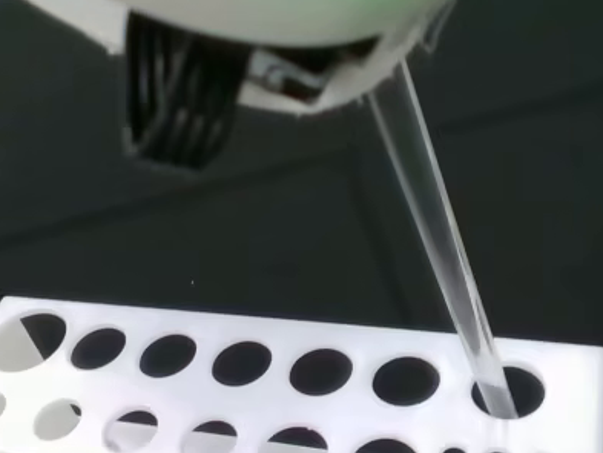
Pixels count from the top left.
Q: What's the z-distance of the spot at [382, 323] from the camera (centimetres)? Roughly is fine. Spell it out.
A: forty-four centimetres
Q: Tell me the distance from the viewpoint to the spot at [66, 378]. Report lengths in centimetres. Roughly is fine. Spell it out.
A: thirty-three centimetres
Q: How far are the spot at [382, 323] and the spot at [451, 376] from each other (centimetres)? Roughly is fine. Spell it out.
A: thirteen centimetres
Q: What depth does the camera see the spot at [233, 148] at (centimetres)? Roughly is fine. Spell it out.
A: fifty-seven centimetres
